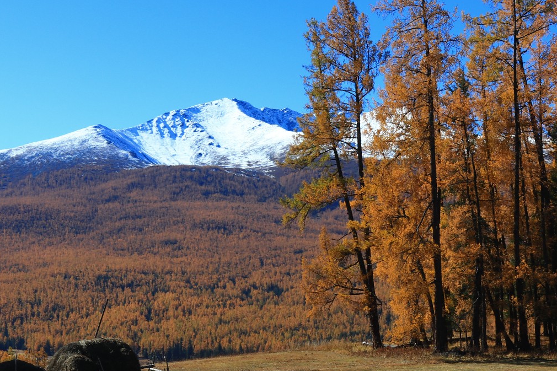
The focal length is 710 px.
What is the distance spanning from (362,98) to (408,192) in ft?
17.6

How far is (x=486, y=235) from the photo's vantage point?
122 ft

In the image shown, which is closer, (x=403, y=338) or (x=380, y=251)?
(x=380, y=251)

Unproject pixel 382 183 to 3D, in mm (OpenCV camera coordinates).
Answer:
(4473, -116, 31157)

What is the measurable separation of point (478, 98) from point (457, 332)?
29.8 meters

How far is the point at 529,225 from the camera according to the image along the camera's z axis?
35.2 meters

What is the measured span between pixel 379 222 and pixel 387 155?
3.05 meters

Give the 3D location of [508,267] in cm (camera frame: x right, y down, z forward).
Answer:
(975, 347, 3109)

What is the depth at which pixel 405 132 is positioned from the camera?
31291mm

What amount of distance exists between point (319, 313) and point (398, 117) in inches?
395

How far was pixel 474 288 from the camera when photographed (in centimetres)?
3713

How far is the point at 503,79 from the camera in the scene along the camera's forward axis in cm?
3327

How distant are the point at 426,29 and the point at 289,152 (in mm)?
9158

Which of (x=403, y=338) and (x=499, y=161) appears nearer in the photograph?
(x=499, y=161)

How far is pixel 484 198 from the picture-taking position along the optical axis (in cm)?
3485

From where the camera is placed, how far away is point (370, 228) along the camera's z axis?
32.7 m

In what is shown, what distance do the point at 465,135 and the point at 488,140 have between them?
1.36 metres

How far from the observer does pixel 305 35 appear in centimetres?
3502

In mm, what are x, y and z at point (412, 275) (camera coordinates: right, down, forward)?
(5826, 3934, 31619)

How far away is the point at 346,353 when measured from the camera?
3674 centimetres
